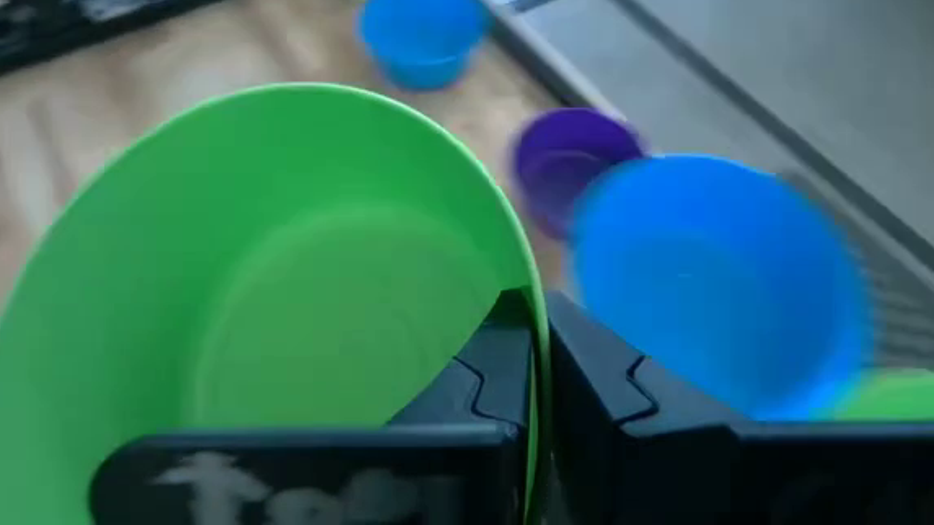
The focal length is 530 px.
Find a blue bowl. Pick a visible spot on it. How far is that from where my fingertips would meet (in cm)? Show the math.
Where the fingertips would meet: at (543, 319), depth ≈ 10.9 cm
Blue bowl: at (718, 277), depth ≈ 25.9 cm
Forward = object depth − fingertip depth = 25.9 − 10.9 = 15.0 cm
Right of the fingertips ≈ 10.0 cm
Down from the fingertips ≈ 0.6 cm
Distance = √(forward² + right² + down²) = √(15.0² + 10.0² + 0.6²) = 18.0 cm
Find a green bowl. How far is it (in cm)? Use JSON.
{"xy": [898, 395], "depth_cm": 19.1}
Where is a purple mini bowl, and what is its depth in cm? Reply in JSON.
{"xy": [572, 144], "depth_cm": 48.2}
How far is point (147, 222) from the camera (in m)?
0.126
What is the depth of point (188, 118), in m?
0.119
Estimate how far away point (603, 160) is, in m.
0.482
